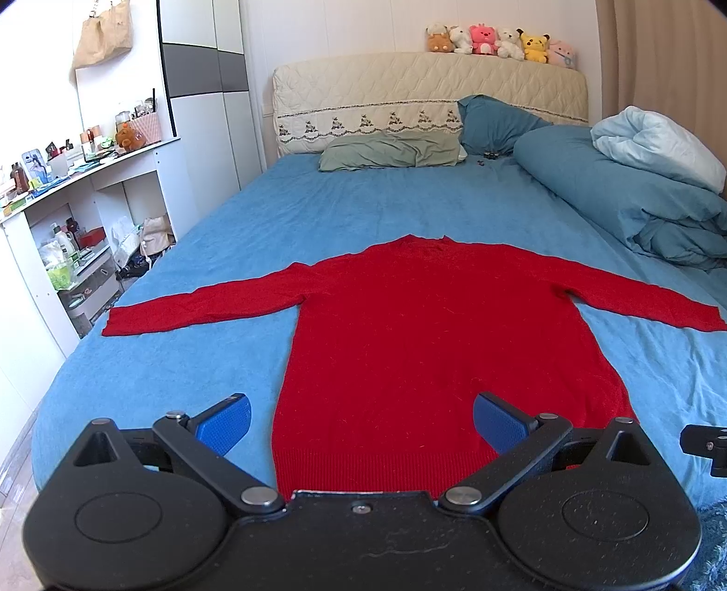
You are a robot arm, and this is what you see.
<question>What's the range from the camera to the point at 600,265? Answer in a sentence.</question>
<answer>The distance from the camera to the point at 600,265 is 0.587 metres.</answer>
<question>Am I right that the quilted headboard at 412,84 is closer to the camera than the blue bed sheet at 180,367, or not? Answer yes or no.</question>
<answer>no</answer>
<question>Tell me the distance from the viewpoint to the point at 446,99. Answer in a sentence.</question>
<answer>Looking through the camera, the point at 446,99 is about 1.577 metres away.</answer>
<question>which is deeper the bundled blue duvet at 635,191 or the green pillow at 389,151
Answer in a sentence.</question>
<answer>Of the bundled blue duvet at 635,191 and the green pillow at 389,151, the one farther from the camera is the green pillow.</answer>
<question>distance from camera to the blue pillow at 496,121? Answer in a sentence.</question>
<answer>The z-distance from the camera to the blue pillow at 496,121 is 1.485 metres.</answer>
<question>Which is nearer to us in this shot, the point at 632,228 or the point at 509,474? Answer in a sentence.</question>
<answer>Between the point at 632,228 and the point at 509,474, the lens is nearest to the point at 509,474.</answer>
